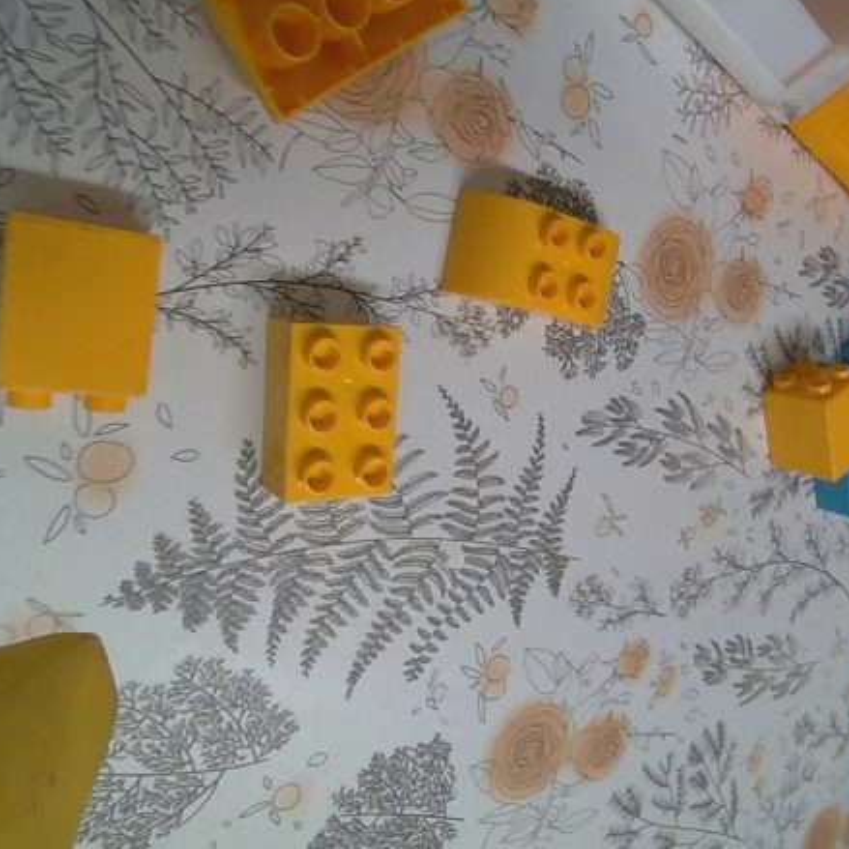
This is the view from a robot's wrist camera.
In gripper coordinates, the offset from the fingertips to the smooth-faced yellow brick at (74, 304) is 9.0 centimetres left, 1.6 centimetres up and 8.7 centimetres forward.
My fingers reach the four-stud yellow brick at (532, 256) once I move 1.6 centimetres right, 0.7 centimetres up and 15.4 centimetres forward.
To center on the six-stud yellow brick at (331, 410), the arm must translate left.
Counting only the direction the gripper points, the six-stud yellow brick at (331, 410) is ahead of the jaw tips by 10.4 centimetres.
